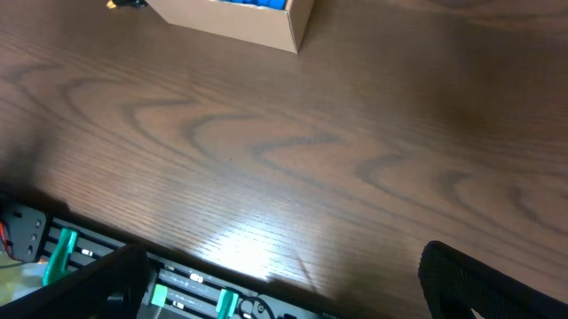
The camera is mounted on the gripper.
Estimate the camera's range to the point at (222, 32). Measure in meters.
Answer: 0.382 m, roughly.
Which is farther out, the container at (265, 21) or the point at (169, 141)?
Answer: The point at (169, 141) is deeper.
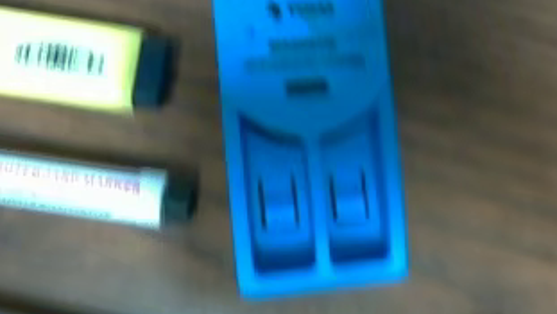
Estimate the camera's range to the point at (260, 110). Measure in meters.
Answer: 0.173 m, roughly.
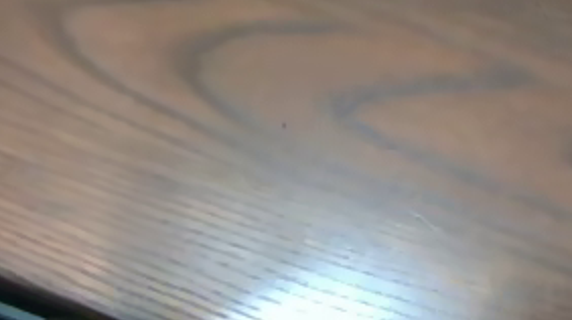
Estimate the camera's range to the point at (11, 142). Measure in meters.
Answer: 0.437 m, roughly.
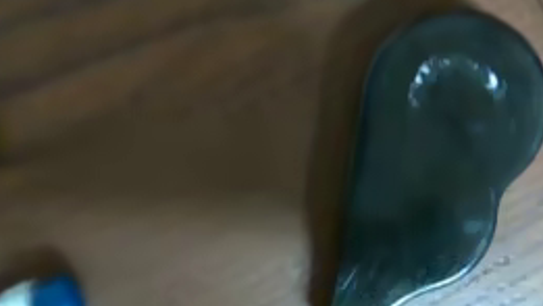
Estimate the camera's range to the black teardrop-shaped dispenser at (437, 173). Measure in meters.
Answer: 0.162 m, roughly.
